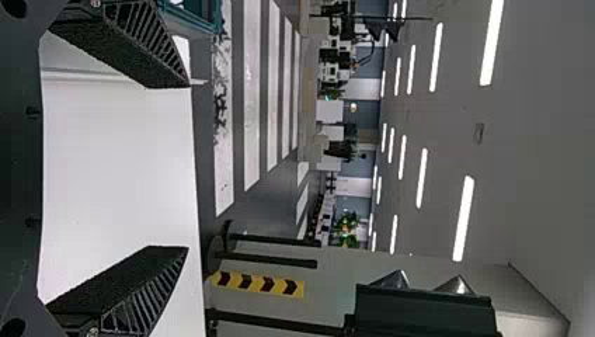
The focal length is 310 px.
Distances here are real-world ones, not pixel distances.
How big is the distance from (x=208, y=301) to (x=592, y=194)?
293.3 centimetres

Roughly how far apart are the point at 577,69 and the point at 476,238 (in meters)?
2.121

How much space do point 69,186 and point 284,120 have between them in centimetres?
481.3

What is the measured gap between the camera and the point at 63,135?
34.2 centimetres

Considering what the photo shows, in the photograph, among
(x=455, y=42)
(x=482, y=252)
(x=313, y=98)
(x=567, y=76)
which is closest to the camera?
(x=567, y=76)

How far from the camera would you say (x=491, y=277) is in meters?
2.674

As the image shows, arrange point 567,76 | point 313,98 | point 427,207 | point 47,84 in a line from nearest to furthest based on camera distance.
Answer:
point 47,84 → point 567,76 → point 427,207 → point 313,98

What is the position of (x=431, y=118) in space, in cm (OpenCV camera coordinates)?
(265.6, -96.2, 602.2)

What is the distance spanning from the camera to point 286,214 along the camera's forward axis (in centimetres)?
602.4

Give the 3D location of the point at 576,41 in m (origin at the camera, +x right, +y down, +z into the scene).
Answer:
(2.089, -0.944, 2.269)

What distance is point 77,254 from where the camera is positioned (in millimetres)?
369

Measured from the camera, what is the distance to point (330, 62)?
29.182ft

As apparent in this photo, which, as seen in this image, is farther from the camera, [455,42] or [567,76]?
[455,42]

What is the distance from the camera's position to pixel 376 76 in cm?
1227.2

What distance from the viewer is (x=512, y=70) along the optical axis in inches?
121.90

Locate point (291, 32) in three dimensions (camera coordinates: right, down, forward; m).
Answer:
(-0.110, -2.266, 5.125)

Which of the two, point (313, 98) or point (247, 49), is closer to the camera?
point (247, 49)

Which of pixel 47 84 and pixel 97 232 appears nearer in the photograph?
pixel 47 84

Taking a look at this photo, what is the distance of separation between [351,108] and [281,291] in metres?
10.860

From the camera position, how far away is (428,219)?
18.717 feet

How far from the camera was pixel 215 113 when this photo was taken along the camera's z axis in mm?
2474

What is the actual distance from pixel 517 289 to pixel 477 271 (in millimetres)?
331

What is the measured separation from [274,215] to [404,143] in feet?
16.779
